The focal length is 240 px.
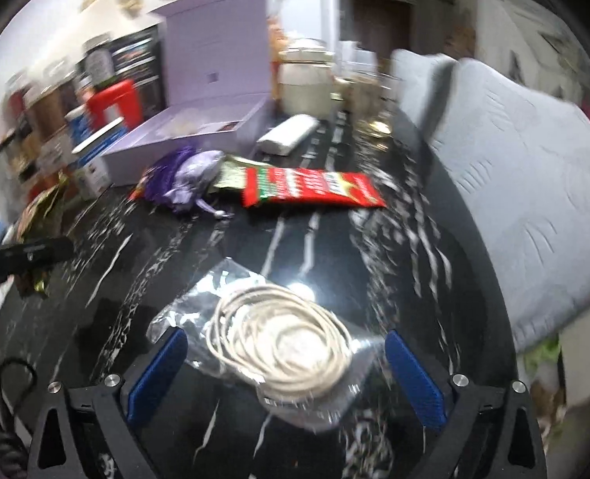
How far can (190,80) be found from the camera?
37.0 cm

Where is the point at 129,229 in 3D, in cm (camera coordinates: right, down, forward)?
(-17.8, -1.4, 21.6)

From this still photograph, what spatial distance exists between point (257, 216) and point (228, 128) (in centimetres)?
25.3

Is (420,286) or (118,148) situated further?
(118,148)

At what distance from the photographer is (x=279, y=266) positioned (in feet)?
0.59

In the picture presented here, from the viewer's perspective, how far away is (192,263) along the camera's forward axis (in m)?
0.18

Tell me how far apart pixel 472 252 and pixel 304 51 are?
376 millimetres

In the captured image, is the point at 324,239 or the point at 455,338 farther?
the point at 324,239

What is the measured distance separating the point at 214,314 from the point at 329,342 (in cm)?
7.5

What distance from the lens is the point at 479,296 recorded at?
15.4cm

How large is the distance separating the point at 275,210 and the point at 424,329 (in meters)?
0.16

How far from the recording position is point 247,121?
0.27 metres

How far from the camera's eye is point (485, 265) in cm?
17.7

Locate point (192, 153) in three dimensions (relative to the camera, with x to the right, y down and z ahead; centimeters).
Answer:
(-11.1, -9.7, 23.6)

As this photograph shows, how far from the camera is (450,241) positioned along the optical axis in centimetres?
19.7

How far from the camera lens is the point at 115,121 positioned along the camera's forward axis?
0.28 meters

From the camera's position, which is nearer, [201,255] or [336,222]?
[201,255]

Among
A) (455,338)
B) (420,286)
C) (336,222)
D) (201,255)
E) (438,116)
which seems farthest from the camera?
(438,116)

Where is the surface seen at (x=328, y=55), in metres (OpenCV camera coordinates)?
(0.060, -0.321, 0.326)

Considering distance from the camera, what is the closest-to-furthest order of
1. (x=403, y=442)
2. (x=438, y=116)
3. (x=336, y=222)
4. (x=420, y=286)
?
(x=403, y=442), (x=420, y=286), (x=336, y=222), (x=438, y=116)

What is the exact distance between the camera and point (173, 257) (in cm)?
18.7

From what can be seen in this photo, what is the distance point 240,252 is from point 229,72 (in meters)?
0.38

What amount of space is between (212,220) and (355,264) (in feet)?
0.44
